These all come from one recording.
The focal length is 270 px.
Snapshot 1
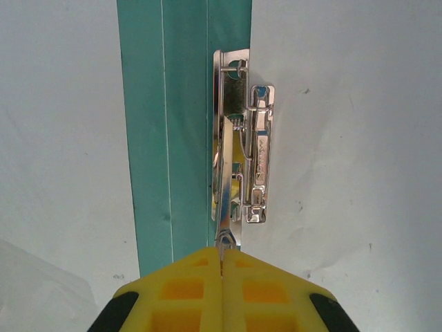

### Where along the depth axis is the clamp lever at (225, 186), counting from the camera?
~12.7 centimetres

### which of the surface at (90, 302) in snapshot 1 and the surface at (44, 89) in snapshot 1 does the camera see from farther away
The surface at (90, 302) in snapshot 1

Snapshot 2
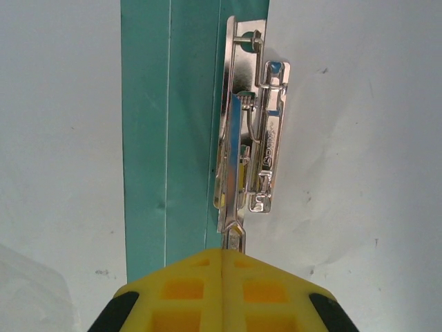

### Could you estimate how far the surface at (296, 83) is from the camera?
~11.6 centimetres

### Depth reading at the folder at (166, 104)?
~11.7 centimetres

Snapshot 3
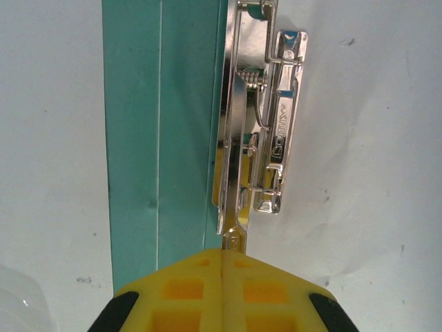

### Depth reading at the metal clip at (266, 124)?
~9.9 centimetres

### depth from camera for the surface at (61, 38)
~9.2 centimetres

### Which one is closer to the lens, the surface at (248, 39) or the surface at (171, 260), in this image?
The surface at (248, 39)

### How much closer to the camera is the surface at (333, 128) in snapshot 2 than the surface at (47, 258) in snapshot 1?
3.2 centimetres

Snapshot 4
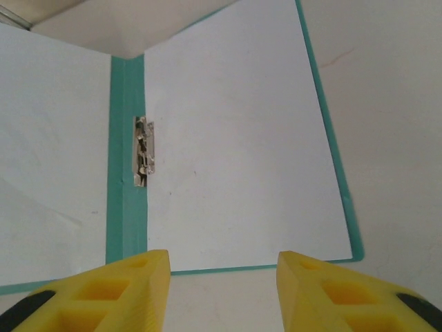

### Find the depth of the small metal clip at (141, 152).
~34.6 centimetres

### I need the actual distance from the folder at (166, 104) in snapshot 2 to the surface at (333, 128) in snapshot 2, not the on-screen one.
~7.5 centimetres

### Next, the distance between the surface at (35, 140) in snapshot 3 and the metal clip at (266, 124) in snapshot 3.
~8.7 centimetres

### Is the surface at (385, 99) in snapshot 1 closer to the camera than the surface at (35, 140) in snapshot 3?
No

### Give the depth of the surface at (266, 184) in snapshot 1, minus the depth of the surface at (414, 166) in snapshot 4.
-6.3 centimetres

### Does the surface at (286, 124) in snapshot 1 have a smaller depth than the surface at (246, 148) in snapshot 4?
Yes

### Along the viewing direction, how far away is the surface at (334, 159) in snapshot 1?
~13.3 centimetres

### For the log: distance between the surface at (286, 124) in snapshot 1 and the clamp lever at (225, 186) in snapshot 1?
~4.1 centimetres

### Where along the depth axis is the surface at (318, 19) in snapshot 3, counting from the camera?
~9.3 centimetres

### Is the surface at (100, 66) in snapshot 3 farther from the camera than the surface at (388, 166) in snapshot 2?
No

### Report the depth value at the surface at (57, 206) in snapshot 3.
~11.0 centimetres

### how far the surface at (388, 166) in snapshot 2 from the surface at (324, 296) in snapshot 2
~9.2 centimetres

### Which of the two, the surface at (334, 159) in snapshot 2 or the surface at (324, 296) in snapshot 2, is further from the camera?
The surface at (334, 159) in snapshot 2

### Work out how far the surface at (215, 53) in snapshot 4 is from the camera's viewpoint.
~32.5 centimetres

